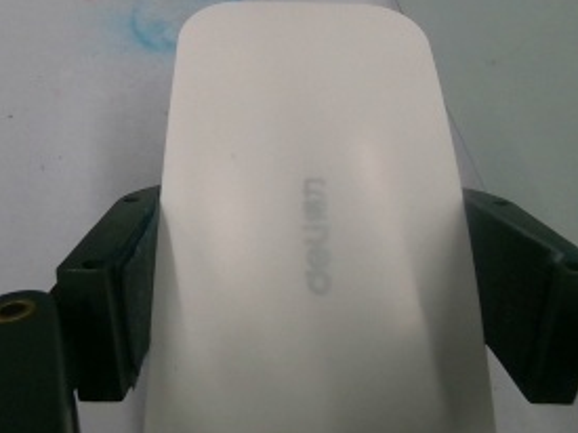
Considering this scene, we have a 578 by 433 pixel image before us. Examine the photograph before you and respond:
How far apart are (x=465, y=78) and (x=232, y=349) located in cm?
13.5

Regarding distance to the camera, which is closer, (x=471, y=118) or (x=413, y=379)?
(x=413, y=379)

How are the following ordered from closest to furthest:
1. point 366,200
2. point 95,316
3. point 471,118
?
point 95,316
point 366,200
point 471,118

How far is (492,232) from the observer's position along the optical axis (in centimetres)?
8.6

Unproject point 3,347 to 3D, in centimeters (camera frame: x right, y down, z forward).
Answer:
(-3.7, 1.7, 5.8)

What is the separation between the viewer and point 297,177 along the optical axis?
89 millimetres

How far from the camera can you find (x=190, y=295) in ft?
0.28

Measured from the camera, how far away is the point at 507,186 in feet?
0.51

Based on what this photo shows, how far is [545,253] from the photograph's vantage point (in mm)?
74

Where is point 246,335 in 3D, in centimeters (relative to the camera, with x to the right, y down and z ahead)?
(-0.8, 2.1, 8.3)

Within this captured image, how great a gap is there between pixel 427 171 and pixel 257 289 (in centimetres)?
4.1

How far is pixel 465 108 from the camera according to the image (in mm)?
168

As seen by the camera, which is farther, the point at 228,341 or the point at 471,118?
the point at 471,118

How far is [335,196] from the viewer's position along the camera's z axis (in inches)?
3.49

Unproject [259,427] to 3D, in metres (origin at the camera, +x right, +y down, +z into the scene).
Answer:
(-0.005, 0.037, 0.080)

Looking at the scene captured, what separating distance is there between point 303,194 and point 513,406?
10.0 centimetres

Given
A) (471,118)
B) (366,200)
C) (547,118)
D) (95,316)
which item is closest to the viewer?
(95,316)

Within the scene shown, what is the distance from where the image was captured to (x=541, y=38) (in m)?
0.14

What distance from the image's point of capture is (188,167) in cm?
8.9

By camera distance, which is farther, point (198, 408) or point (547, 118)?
point (547, 118)

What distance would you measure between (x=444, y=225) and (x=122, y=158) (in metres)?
0.10

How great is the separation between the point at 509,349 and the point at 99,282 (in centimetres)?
7.0

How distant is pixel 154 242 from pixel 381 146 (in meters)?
0.05
